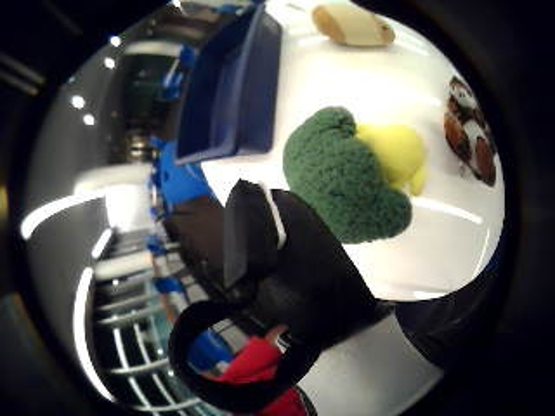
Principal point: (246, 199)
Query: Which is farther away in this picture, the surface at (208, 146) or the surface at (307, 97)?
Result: the surface at (208, 146)
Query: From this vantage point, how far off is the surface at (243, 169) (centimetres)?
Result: about 25.4 cm
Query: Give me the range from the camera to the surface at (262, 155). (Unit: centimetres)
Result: about 22.2 cm
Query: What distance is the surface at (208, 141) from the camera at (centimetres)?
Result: about 32.9 cm
